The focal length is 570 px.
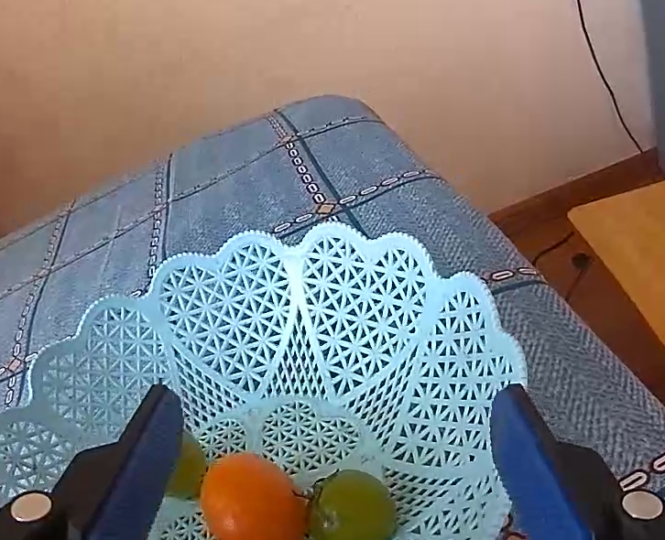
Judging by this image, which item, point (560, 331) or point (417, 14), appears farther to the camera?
point (417, 14)

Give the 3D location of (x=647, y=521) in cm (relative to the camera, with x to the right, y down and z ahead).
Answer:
(4.8, 3.9, 7.1)

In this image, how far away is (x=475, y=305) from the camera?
0.625 ft

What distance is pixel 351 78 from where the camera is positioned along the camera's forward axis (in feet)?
3.88

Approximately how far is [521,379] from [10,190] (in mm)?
1302

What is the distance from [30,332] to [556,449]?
40.0 centimetres

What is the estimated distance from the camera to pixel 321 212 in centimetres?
37.4

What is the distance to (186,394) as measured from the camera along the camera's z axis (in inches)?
10.42

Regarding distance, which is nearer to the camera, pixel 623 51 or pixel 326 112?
pixel 326 112

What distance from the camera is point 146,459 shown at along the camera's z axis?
0.10 metres

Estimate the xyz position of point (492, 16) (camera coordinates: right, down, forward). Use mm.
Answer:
(366, -578, 1158)

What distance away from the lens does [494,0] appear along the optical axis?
1.14 m

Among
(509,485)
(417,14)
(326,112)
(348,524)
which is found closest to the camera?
(509,485)

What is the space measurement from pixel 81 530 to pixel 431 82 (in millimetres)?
1268

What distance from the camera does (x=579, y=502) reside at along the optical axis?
0.08 metres

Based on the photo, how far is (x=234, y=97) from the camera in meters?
1.16

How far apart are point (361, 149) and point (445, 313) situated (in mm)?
250

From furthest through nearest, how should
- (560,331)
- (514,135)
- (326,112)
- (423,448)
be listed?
1. (514,135)
2. (326,112)
3. (560,331)
4. (423,448)

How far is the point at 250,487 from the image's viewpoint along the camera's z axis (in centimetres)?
18.0

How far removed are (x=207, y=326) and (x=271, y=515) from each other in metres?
0.12

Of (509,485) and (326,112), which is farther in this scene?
(326,112)

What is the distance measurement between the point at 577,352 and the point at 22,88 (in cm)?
120.8

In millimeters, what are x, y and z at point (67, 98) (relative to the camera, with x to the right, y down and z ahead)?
(-573, -367, 1081)
